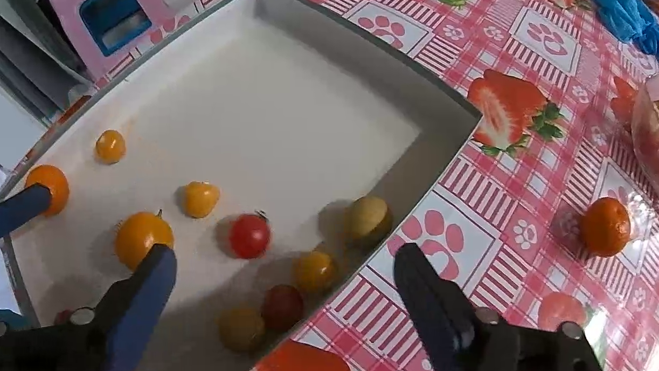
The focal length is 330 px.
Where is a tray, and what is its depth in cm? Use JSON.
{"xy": [275, 101], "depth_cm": 23.1}
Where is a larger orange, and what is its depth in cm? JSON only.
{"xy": [48, 176], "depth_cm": 20.0}
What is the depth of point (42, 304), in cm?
17.6
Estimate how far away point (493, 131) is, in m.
0.197
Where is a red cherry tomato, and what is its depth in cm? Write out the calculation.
Location: (248, 234)
Opposite edges: (250, 213), (250, 259)
Span in pixels = 259 - 213 = 46 px
Physical span ≈ 2.6 cm
Distance = focal length × physical span / span in pixels = 330 × 2.6 / 46 = 18.7 cm
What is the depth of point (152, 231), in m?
0.169
